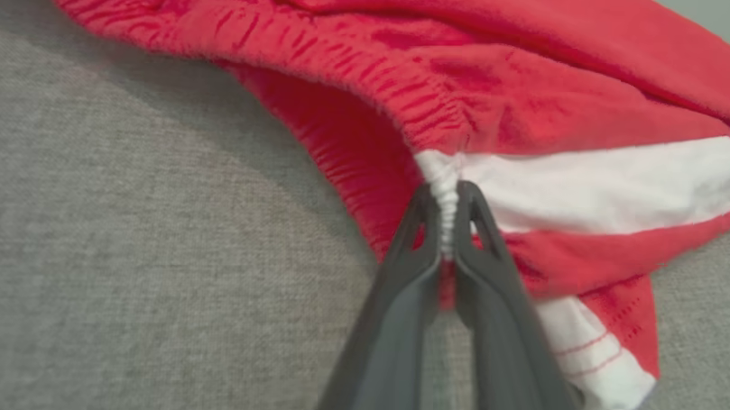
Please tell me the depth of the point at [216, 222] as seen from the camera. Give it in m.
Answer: Around 0.12 m.
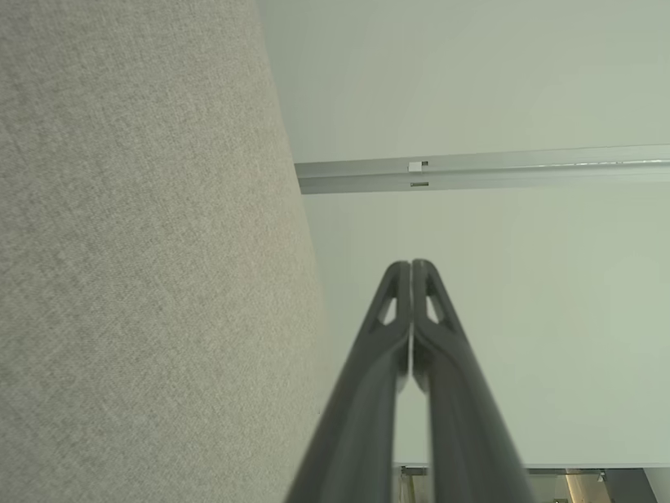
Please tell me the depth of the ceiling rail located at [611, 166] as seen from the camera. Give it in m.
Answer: Around 0.64 m.
